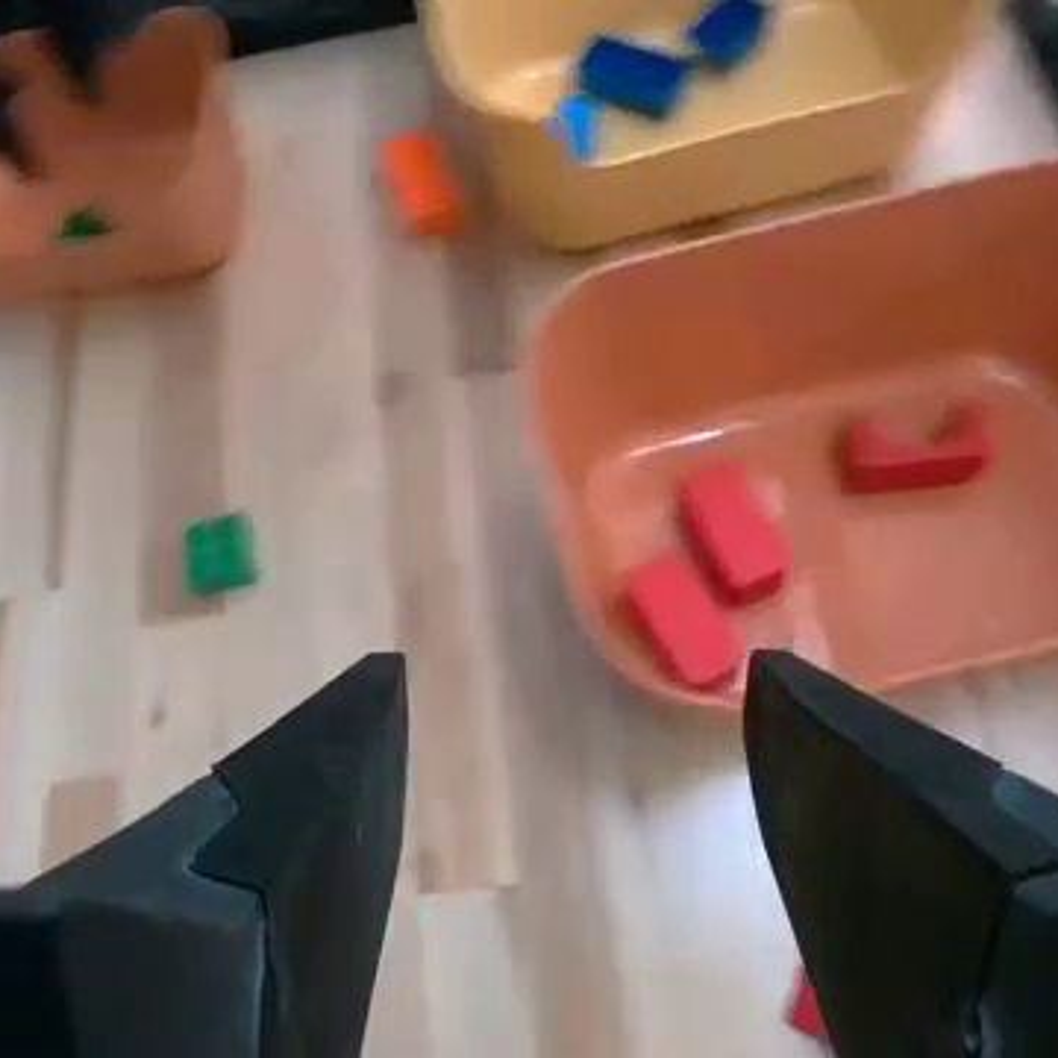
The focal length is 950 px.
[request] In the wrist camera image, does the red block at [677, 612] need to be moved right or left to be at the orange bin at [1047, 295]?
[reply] right
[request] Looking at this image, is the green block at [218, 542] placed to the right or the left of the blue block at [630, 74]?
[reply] left
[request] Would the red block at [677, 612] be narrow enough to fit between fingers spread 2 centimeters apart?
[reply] No
